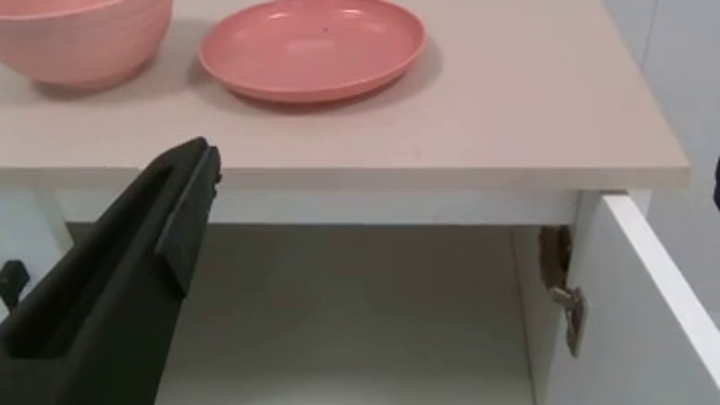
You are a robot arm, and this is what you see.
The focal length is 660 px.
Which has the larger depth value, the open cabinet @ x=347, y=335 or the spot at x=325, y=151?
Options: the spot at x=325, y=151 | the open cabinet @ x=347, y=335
the open cabinet @ x=347, y=335
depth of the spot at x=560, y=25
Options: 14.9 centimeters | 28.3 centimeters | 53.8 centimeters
53.8 centimeters
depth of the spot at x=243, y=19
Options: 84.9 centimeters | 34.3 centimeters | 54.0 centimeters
54.0 centimeters
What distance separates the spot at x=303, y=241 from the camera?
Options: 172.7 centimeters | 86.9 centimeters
86.9 centimeters
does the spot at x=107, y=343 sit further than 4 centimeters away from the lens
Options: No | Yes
Yes
